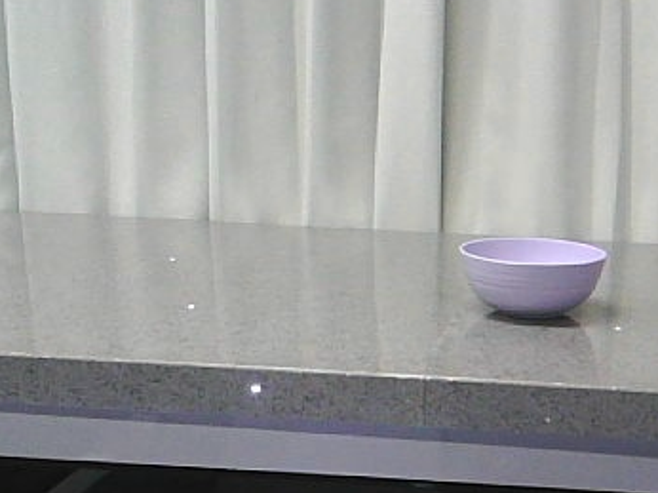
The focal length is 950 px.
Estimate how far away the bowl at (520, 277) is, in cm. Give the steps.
True size ≈ 11.3 cm
Edge pixels: (468, 277), (598, 277)
Size in pixels = 598 - 468 = 130 px
Depth = focal length × true size / size in pixels = 950 × 11.3 / 130 = 82.6 cm
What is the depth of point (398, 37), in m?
1.231
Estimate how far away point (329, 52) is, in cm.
124.8
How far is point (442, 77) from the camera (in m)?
1.244
